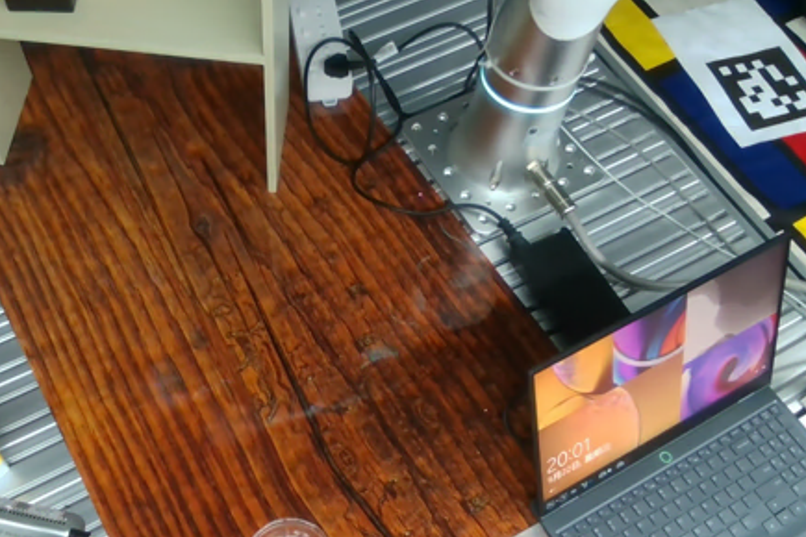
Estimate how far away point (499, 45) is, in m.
1.034
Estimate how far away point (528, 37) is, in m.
0.986
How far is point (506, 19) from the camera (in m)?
1.004
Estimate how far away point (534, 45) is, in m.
0.990
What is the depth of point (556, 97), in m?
1.067
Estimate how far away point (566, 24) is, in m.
0.954
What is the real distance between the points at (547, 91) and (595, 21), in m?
0.110
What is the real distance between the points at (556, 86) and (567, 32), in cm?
9.0
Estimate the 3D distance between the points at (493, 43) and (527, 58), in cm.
5.7
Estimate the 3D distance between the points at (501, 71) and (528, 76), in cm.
3.8
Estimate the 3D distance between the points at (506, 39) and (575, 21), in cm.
9.0
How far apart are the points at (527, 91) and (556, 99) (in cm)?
4.5
